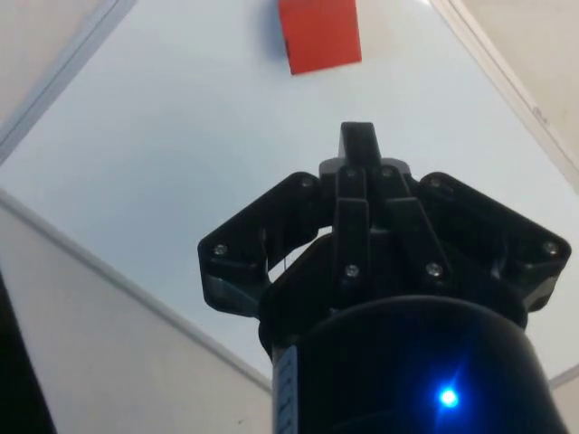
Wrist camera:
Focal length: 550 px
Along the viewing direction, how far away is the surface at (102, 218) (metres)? 0.504 metres
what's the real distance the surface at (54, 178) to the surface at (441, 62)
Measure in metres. 0.336 metres
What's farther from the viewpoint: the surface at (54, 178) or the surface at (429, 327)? the surface at (54, 178)
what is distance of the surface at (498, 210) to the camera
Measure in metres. 0.167 metres
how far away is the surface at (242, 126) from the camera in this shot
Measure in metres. 0.453 metres
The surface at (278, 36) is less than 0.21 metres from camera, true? no
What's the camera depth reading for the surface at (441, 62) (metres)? 0.422 metres
